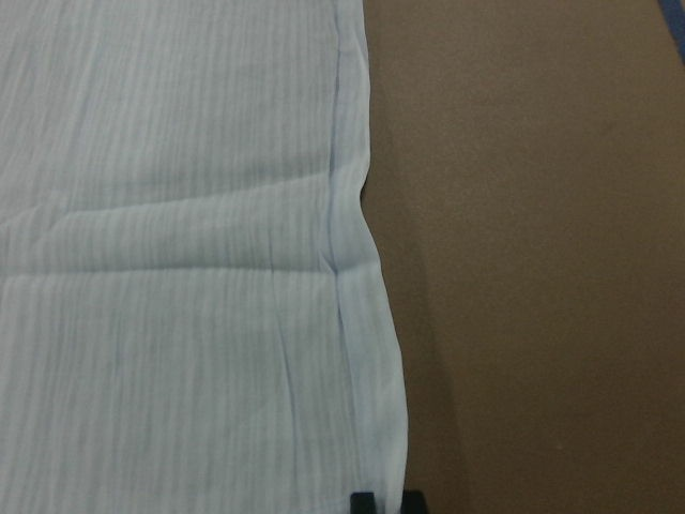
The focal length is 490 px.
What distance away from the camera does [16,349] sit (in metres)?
0.184

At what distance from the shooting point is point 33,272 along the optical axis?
19.5 cm

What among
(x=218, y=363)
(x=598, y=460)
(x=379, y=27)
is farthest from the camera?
(x=379, y=27)

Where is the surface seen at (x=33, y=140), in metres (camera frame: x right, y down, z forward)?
(-0.139, -0.051, 0.222)

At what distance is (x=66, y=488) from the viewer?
16.4cm

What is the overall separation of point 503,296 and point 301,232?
3.11 inches

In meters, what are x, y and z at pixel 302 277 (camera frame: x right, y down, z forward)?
(-0.016, 0.008, 0.186)

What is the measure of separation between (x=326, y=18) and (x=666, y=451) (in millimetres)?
222

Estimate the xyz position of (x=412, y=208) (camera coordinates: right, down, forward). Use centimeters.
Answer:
(2.7, -1.8, 19.4)

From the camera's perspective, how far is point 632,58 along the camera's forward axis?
21.3 centimetres

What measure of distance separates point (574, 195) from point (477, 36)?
0.291 feet

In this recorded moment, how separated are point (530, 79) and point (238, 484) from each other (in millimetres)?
196

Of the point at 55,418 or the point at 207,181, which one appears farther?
the point at 207,181

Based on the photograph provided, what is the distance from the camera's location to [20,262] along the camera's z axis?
0.646 ft

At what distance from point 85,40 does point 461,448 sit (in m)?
0.252

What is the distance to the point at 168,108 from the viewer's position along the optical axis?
0.734 feet

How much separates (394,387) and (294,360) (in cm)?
3.6

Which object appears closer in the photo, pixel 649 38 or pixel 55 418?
pixel 55 418

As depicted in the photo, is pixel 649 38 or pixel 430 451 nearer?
pixel 430 451

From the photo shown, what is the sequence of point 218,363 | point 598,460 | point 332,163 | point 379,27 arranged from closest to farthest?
point 598,460 < point 218,363 < point 332,163 < point 379,27

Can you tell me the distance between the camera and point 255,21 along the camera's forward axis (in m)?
0.241

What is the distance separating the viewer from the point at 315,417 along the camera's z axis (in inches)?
6.50

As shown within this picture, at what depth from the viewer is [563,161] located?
0.196m
